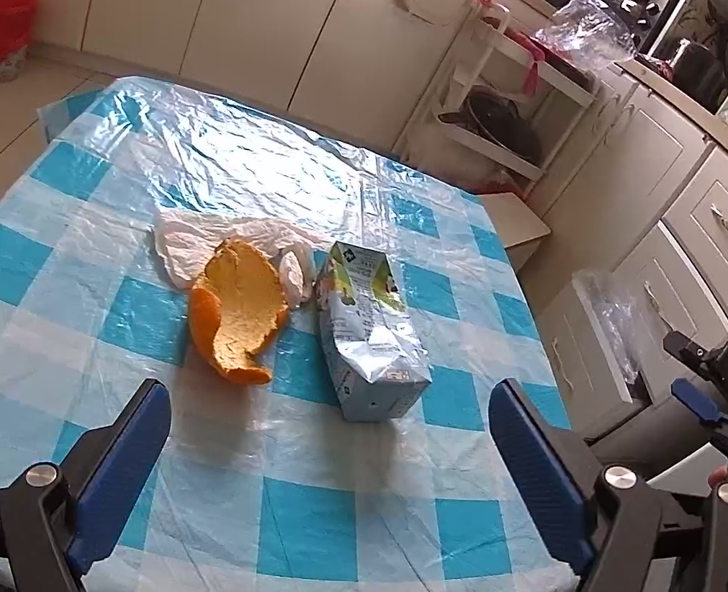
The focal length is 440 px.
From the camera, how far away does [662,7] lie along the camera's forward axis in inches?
37.51

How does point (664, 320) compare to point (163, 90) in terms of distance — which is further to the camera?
point (664, 320)

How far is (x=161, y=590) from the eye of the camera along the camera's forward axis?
157mm

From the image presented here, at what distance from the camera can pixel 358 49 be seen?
1159 mm

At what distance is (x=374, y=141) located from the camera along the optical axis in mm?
1386

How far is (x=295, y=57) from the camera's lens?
117.2 cm

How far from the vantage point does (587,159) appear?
3.461 feet

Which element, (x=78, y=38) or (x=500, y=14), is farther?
(x=78, y=38)

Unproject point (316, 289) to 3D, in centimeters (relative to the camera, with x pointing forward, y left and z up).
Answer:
(33.5, 3.6, 0.5)

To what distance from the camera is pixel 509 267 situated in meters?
0.509

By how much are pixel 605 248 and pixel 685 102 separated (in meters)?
0.411

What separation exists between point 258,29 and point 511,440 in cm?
132.5

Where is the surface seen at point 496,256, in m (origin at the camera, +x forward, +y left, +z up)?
(0.510, -0.158, 0.046)

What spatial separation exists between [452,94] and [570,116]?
0.365m

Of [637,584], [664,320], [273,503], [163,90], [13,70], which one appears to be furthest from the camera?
[13,70]

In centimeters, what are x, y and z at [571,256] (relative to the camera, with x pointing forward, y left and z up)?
(105.9, -53.9, 9.5)

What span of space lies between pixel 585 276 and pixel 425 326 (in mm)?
639

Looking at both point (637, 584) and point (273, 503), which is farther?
point (273, 503)

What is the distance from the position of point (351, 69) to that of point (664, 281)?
102.6cm

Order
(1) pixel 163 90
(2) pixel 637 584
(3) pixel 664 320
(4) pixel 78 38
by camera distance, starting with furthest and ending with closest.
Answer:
(4) pixel 78 38 → (3) pixel 664 320 → (1) pixel 163 90 → (2) pixel 637 584

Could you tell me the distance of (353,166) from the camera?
1.628 ft

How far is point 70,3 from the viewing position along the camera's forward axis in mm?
925

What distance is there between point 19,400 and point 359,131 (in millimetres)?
1334
